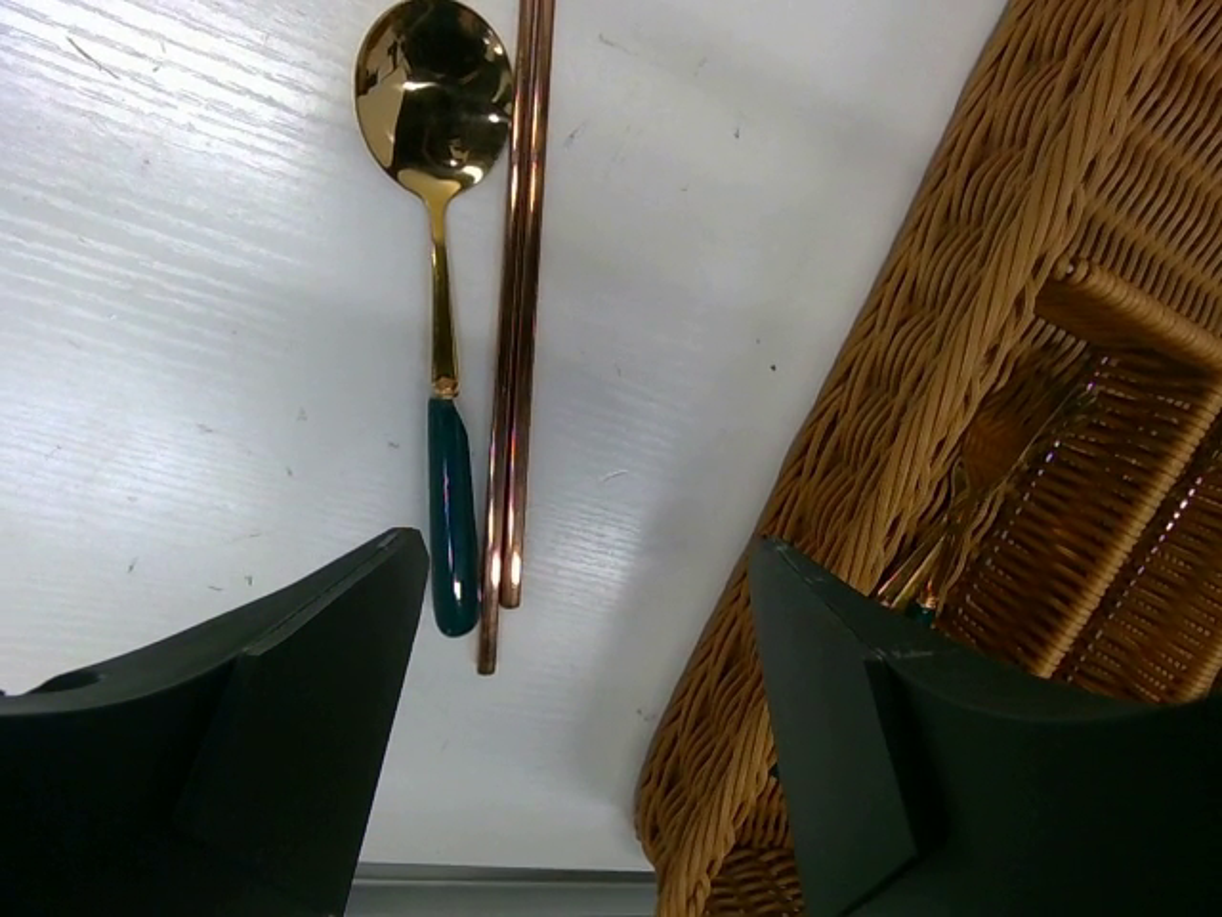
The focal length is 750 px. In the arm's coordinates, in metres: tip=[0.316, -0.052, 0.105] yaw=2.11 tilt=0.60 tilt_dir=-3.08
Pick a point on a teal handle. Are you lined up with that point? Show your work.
Teal handle: pixel (451, 497)
Spot straight below the gripper: (503, 421)
Offset right in the image ≈ -0.018 m
Offset up in the image ≈ -0.022 m
Image right, in the arm's axes = (cos(yaw), sin(yaw)) = (cos(2.11), sin(2.11)) = (-0.513, 0.858)
Image up, in the arm's axes = (-sin(yaw), cos(yaw)) = (-0.858, -0.513)
Move = offset right * image right + offset up * image up = -0.018 * (-0.513, 0.858) + (-0.022) * (-0.858, -0.513) = (0.028, -0.004) m
Target = tip + move = (0.316, -0.052) + (0.028, -0.004) = (0.344, -0.056) m
Length of the move = sqrt(0.028^2 + (-0.004)^2) = 0.028 m
Lined up (within 0.02 m)? 0.028 >= 0.02, so no
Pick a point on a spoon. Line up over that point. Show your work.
Spoon: pixel (434, 77)
Spot straight below the gripper: (503, 421)
Offset right in the image ≈ -0.017 m
Offset up in the image ≈ 0.091 m
Image right, in the arm's axes = (cos(yaw), sin(yaw)) = (cos(2.11), sin(2.11)) = (-0.513, 0.858)
Image up, in the arm's axes = (-sin(yaw), cos(yaw)) = (-0.858, -0.513)
Move = offset right * image right + offset up * image up = -0.017 * (-0.513, 0.858) + 0.091 * (-0.858, -0.513) = (-0.069, -0.061) m
Target = tip + move = (0.316, -0.052) + (-0.069, -0.061) = (0.247, -0.113) m
Length of the move = sqrt((-0.069)^2 + (-0.061)^2) = 0.092 m
Lined up already (within 0.02 m)? 0.092 >= 0.02, so no
